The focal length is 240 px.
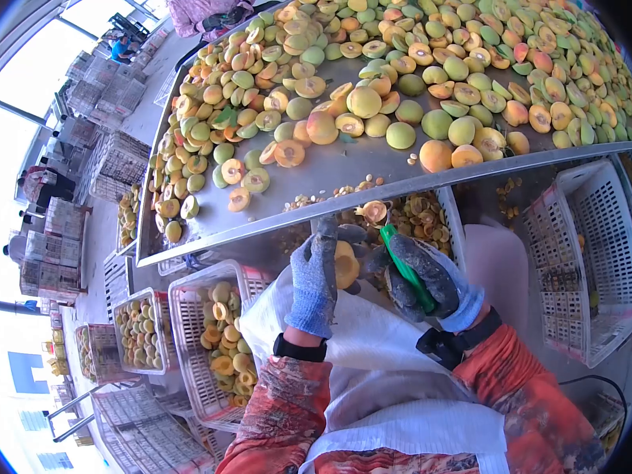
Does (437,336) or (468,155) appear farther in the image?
(468,155)

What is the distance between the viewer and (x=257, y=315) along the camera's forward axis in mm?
438

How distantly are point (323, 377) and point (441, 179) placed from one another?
0.35 metres

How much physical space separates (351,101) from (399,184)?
0.19m

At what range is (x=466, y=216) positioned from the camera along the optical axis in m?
0.68

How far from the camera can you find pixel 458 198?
696 mm

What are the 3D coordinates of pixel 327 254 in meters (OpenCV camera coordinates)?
(0.013, 0.018, 0.260)

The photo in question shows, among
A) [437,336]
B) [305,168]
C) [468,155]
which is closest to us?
[437,336]

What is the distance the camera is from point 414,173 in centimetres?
41.8

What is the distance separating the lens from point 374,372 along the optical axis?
1.206 feet

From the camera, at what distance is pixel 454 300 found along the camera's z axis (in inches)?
9.05

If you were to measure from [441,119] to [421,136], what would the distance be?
0.06 metres

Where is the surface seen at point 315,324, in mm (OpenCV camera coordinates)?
(0, 97, 257)

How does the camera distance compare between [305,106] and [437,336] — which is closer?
[437,336]

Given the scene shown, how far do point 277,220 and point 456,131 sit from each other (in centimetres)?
37.7

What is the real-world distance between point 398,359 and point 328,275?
0.613 ft

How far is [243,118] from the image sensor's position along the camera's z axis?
58.5 centimetres

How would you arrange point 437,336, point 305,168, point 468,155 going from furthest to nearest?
point 305,168 → point 468,155 → point 437,336

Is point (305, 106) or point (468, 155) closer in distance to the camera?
point (468, 155)

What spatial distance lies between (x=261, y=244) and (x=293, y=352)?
70.6cm

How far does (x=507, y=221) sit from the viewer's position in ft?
2.13

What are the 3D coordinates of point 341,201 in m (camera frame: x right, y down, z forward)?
(0.042, -0.058, 0.398)

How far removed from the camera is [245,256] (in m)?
0.93
